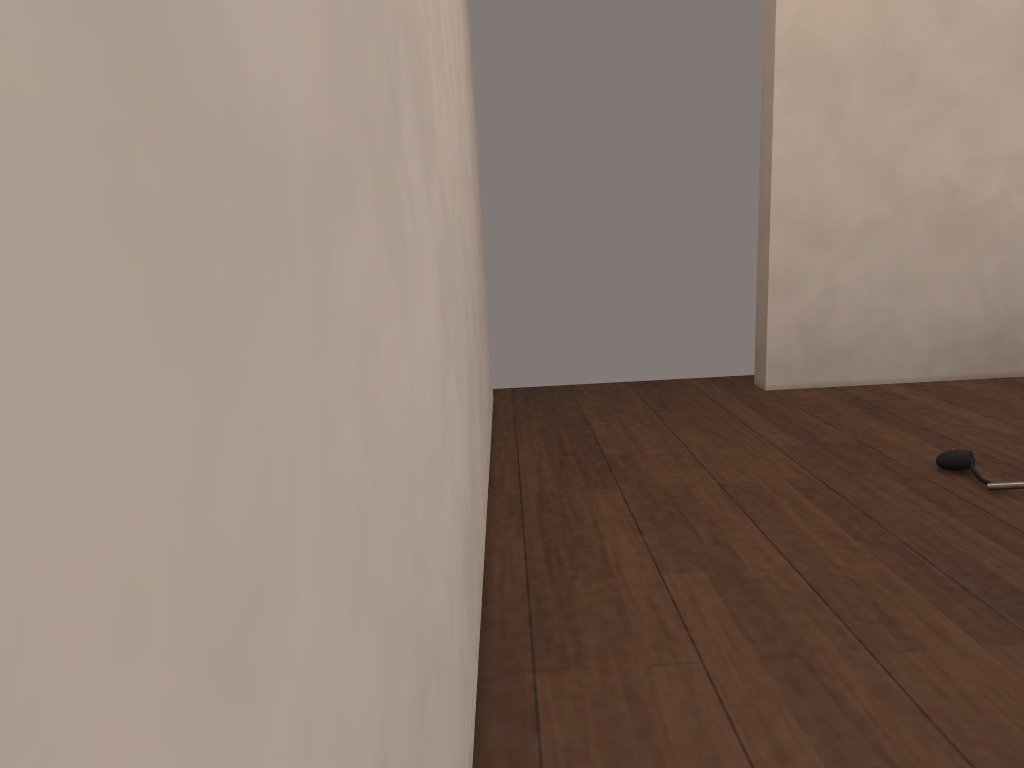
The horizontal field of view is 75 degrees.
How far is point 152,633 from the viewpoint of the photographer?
0.215 m

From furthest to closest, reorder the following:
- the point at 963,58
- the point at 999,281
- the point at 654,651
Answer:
the point at 999,281 → the point at 963,58 → the point at 654,651

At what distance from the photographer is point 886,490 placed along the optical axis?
2664mm

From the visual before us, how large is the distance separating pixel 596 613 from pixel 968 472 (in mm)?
1925

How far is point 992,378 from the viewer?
173.43 inches

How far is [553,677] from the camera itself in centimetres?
163.5

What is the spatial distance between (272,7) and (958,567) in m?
2.382

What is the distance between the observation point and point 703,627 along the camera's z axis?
1.808 meters

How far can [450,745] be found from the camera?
3.312 ft

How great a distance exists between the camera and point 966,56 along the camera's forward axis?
3995mm

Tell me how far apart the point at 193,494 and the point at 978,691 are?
184.2 centimetres

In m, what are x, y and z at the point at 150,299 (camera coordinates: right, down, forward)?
(-0.121, -0.028, 0.224)

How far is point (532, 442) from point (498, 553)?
128.2cm

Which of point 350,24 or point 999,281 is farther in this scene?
point 999,281

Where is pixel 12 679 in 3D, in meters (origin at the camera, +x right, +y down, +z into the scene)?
(-0.116, 0.069, 0.155)

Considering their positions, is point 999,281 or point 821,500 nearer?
point 821,500

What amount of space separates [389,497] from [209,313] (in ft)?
1.265

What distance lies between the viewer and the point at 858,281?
4265 mm

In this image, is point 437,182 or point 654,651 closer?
point 437,182

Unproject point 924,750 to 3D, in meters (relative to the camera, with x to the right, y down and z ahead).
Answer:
(0.833, 0.740, 1.350)

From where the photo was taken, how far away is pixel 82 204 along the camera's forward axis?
191mm

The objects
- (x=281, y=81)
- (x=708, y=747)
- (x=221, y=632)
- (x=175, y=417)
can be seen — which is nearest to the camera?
(x=175, y=417)

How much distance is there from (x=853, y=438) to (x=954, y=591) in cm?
151.0
